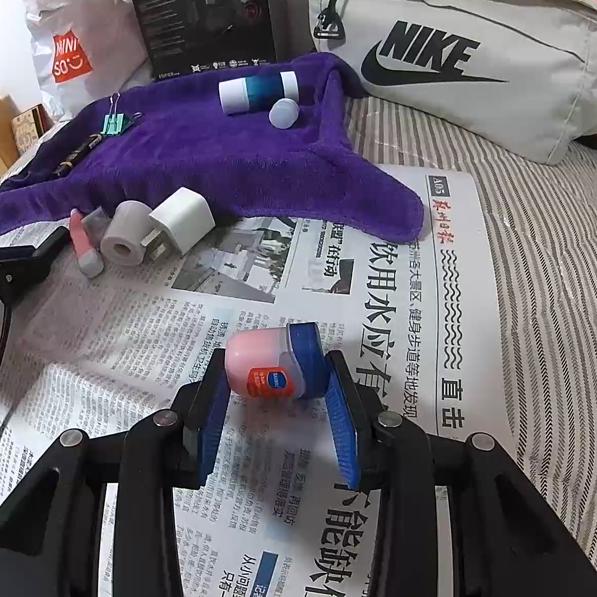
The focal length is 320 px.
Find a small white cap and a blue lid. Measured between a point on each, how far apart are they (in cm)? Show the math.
Small white cap: pixel (284, 114), depth: about 24.1 cm
Blue lid: pixel (304, 335), depth: about 10.3 cm
Gap in the image plane: about 15.6 cm
Depth gap = 24.1 - 10.3 = 13.8 cm
Total distance = sqrt(gap in the image plane^2 + depth gap^2) = sqrt(15.6^2 + 13.8^2) = 20.8 cm
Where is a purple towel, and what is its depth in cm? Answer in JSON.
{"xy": [250, 168], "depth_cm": 17.2}
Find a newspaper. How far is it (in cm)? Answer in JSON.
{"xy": [104, 351], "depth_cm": 14.8}
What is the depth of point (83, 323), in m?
0.162
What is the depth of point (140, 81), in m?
0.419
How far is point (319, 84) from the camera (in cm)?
27.0
